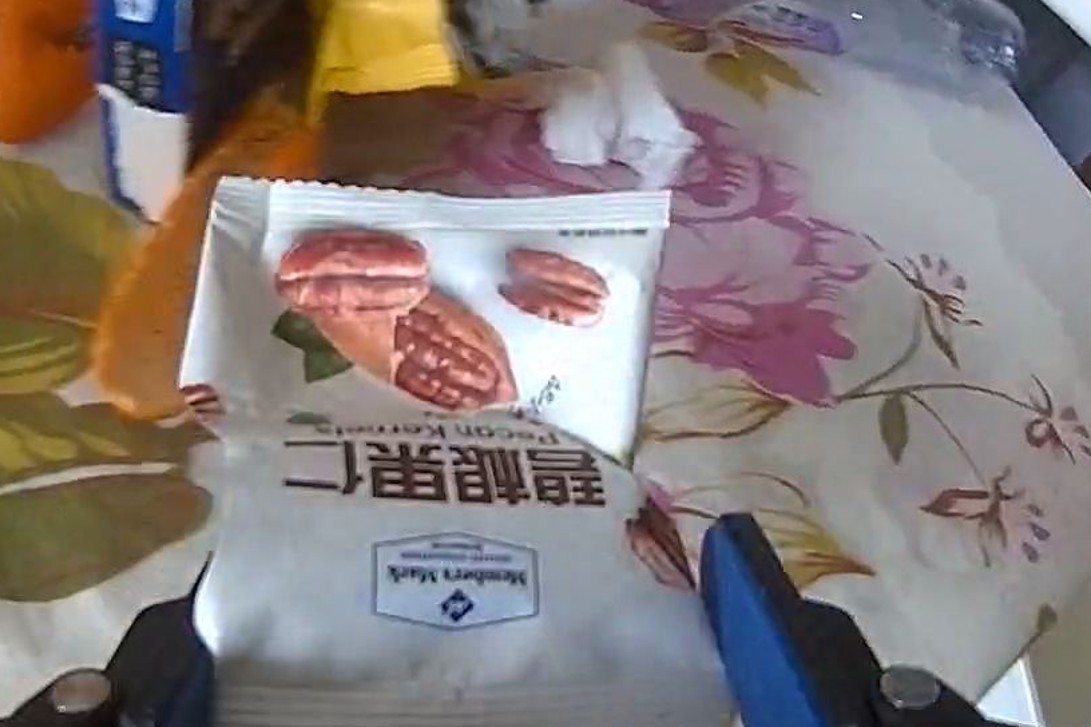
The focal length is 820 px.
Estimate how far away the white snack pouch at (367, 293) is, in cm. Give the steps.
Real span ~ 7.1 cm
Opposite edges: (200, 274), (650, 326)
Span in the image = sqrt((650 - 200)**2 + (326 - 274)**2) = 453 px
Distance from the camera = focal length * real span / span in the image = 820 * 7.1 / 453 = 12.9 cm
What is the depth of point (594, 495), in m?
0.11
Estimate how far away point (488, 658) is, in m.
0.09
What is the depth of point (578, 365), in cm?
12.2
